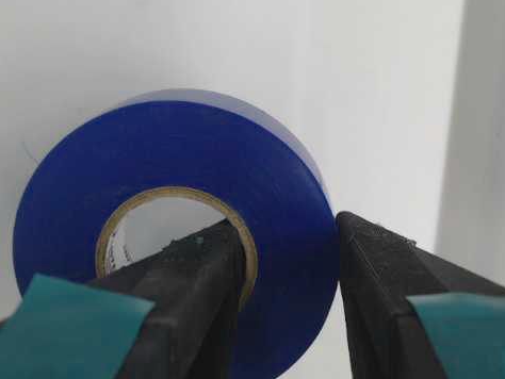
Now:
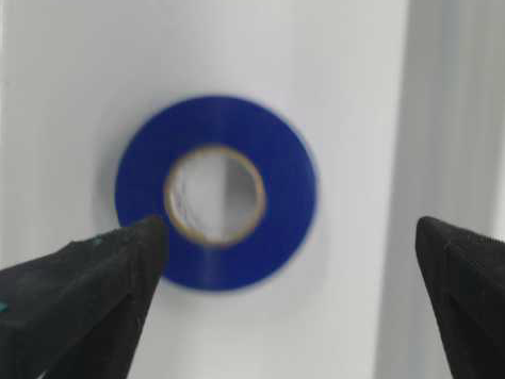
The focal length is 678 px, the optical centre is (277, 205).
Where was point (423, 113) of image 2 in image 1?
[486, 118]
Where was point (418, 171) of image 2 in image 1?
[476, 194]
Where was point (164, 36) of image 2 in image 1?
[144, 10]
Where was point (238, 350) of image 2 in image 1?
out of view
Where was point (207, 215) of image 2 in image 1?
hidden
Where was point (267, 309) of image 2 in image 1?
hidden
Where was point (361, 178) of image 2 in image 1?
[401, 201]
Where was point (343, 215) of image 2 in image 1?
hidden
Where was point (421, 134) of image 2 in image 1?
[482, 146]
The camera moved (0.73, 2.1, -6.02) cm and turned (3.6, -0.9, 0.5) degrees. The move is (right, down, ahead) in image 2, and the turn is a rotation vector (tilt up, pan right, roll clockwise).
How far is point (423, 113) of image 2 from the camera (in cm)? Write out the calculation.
In image 1: (486, 118)
Lens distortion: small
Corrected for the turn = (486, 118) rotated by (-3.6, 0.9, -0.5) degrees = (496, 159)
Parallax in x = 496 - 423 = 73 px
Pixels from centre = 496 - 277 = 219 px
Depth = (focal length × move right - pixels from centre × move ahead) / parallax = (678 × 0.73 - 219 × (-6.02)) / 73 = (494.94 - (-1318.38)) / 73 = 1813.32 / 73 = 24.8 cm
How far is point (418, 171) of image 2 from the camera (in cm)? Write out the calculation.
In image 1: (476, 194)
Lens distortion: small
Corrected for the turn = (476, 194) rotated by (-3.6, 0.9, -0.5) degrees = (488, 235)
Parallax in x = 488 - 418 = 70 px
Pixels from centre = 488 - 277 = 211 px
Depth = (focal length × move right - pixels from centre × move ahead) / parallax = (678 × 0.73 - 211 × (-6.02)) / 70 = (494.94 - (-1270.22)) / 70 = 1765.16 / 70 = 25.2 cm
